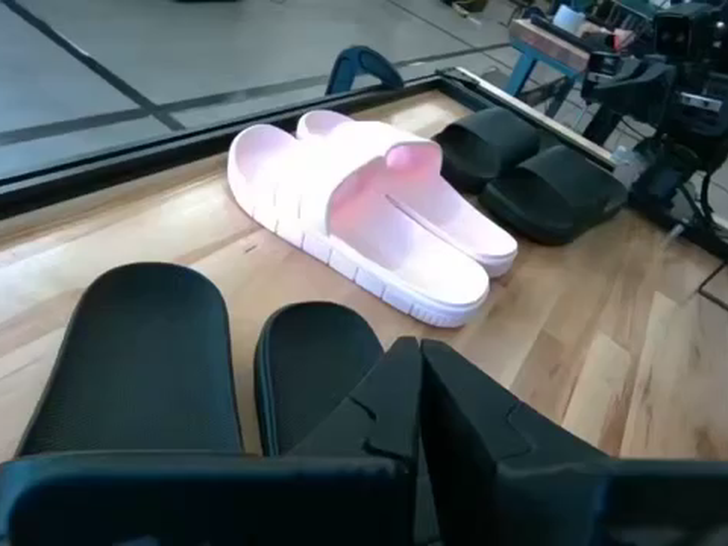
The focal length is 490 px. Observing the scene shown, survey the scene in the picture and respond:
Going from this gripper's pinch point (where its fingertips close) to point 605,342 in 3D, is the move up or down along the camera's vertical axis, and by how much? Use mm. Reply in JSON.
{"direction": "down", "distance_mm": 42}

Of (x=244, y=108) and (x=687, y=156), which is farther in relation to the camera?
(x=244, y=108)

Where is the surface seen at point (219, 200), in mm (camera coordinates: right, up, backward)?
(-115, 57, -396)

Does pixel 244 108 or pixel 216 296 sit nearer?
pixel 216 296

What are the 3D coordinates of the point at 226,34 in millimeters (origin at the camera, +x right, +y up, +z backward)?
(-880, 1535, -3187)

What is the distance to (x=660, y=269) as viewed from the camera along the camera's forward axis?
0.575m

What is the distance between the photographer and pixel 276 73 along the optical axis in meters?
2.987

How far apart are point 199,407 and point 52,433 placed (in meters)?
0.059

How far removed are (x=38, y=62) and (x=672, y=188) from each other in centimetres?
254.1

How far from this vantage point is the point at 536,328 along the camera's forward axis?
0.410 m

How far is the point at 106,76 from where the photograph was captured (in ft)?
7.584

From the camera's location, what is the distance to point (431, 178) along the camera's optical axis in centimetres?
47.9

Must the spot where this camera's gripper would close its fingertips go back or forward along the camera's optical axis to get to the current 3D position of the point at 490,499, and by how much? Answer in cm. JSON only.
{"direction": "back", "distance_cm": 4.9}

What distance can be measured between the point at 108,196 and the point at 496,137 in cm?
40.3

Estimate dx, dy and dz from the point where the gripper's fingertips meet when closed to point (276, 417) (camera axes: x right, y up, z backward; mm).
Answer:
(-57, -51, -134)

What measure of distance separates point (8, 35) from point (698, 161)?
2.805 metres

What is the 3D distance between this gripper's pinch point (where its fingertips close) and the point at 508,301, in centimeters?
33.6

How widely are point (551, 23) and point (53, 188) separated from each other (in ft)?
6.500

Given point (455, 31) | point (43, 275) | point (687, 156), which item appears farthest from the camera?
point (455, 31)

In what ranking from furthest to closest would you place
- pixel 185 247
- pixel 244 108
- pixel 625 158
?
1. pixel 244 108
2. pixel 625 158
3. pixel 185 247

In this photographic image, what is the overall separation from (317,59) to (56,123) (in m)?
1.923

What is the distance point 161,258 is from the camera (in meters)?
0.331

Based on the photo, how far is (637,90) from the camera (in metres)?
0.589

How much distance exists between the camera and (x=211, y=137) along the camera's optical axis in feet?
1.411

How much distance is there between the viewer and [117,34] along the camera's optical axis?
2.678 m

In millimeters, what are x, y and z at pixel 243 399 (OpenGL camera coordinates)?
(-66, -69, -271)
